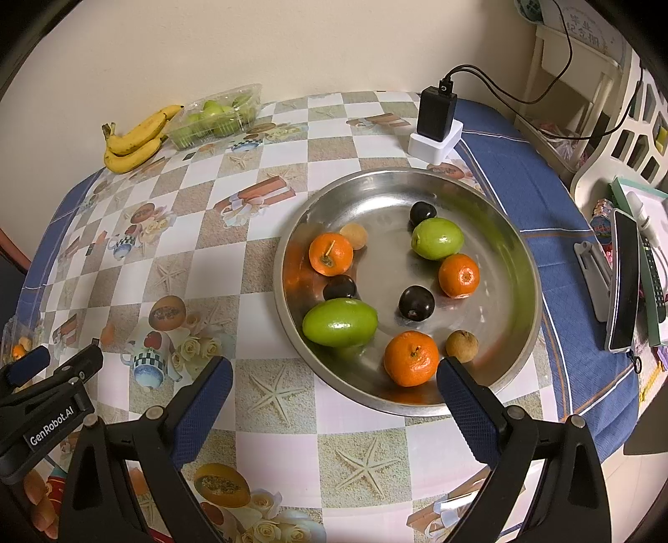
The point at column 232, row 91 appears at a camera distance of 37.9 centimeters.
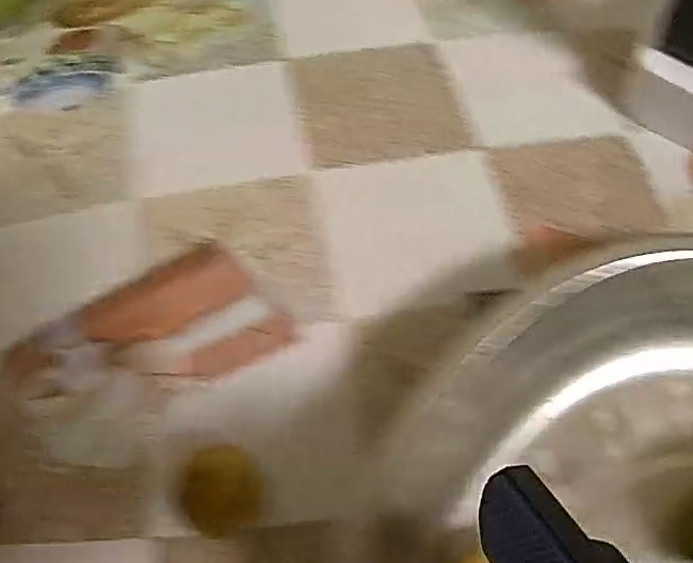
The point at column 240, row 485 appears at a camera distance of 16.6 centimeters.
